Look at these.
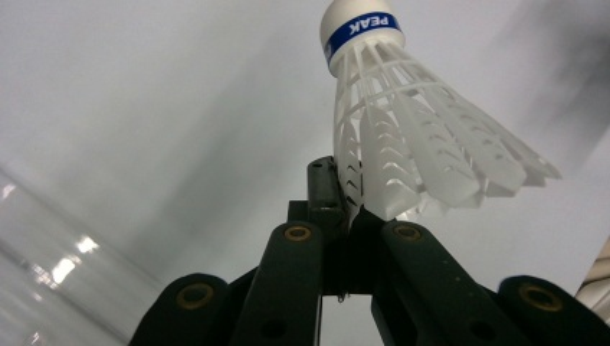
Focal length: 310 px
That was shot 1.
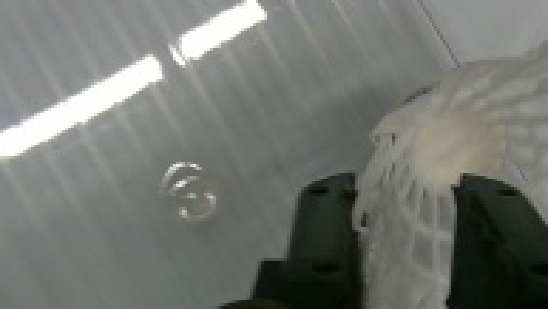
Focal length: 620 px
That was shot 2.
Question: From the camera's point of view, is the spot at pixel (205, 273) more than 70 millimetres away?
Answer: Yes

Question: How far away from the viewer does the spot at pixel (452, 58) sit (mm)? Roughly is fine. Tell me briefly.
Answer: I'd say 160 millimetres.

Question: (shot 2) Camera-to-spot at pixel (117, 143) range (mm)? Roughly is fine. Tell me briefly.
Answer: 164 millimetres or so.

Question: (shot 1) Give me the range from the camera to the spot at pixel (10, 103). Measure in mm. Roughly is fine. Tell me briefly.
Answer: Around 223 millimetres.

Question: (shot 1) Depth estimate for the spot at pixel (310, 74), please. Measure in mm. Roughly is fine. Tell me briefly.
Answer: Somewhere near 251 millimetres.

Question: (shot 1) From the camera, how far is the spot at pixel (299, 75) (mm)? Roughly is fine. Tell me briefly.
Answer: Roughly 250 millimetres.

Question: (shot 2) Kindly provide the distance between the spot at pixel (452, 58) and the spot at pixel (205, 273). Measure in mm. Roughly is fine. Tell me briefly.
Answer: I get 85 millimetres.

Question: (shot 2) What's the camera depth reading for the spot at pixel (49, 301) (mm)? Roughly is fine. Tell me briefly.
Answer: It's about 161 millimetres away.

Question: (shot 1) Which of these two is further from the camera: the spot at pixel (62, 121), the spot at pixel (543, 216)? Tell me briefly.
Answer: The spot at pixel (543, 216) lies farther out.

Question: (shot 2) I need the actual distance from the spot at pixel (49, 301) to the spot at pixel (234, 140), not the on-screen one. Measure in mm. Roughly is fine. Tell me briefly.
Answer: Around 62 millimetres, point to point.

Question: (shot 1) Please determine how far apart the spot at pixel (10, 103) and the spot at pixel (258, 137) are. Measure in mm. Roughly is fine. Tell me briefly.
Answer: Best guess: 178 millimetres.

